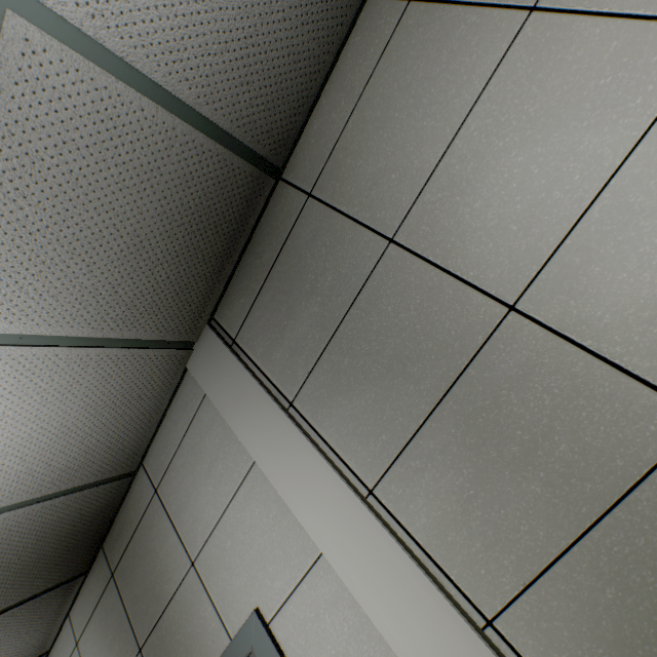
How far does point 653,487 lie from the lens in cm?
81

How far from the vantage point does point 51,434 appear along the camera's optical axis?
1.54 m

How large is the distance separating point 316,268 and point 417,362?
600 mm

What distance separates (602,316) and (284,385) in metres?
1.15

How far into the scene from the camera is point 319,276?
4.68ft

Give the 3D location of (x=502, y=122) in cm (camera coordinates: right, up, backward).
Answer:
(56, 67, -106)

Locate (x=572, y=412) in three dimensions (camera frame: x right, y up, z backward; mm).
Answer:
(675, -232, -910)

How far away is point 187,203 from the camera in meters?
1.35

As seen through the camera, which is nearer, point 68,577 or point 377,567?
point 377,567

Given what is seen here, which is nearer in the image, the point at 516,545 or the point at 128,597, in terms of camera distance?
the point at 516,545

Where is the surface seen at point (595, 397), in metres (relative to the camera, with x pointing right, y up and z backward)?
(0.72, -0.19, -0.88)

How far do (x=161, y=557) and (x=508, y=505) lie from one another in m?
1.96

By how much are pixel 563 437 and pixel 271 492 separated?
1167mm

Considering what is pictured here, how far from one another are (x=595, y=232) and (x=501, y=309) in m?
0.31

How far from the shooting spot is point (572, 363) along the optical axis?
0.92 m

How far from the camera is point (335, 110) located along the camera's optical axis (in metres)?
1.45

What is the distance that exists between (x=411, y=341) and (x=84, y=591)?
309 centimetres

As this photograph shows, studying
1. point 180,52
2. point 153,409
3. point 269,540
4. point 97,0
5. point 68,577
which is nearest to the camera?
point 97,0

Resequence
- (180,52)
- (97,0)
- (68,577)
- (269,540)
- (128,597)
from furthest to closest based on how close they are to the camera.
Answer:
1. (68,577)
2. (128,597)
3. (269,540)
4. (180,52)
5. (97,0)

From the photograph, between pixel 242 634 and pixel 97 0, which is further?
pixel 242 634

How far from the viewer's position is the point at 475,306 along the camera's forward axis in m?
1.07

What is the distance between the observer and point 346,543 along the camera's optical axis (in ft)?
4.03

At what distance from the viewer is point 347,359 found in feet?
4.33
